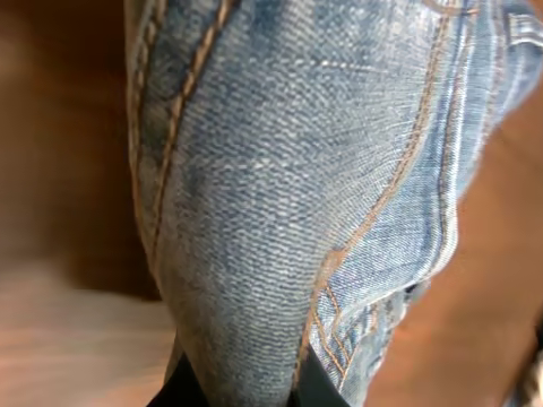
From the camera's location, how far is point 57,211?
152 millimetres

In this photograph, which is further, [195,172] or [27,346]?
[27,346]

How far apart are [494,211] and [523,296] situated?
24.4 cm

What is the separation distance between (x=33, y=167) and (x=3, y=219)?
2.4 centimetres

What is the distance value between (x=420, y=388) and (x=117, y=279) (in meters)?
0.416

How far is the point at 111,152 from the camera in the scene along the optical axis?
0.521ft

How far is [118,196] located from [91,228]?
0.019m

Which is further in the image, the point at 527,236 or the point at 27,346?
the point at 527,236

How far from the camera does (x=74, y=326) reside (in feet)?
0.561

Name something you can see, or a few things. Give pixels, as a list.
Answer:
- denim [307, 170]

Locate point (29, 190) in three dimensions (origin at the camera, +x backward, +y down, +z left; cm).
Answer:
(-14.4, -0.5, 9.9)

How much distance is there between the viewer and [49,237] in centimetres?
15.3

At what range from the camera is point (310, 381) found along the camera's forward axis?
0.062m

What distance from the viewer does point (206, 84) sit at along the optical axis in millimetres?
72

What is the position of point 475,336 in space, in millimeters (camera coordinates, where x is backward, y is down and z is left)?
(-507, 180, -275)

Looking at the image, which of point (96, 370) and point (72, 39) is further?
point (96, 370)

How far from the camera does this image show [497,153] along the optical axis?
0.383m

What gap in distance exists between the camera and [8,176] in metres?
0.138
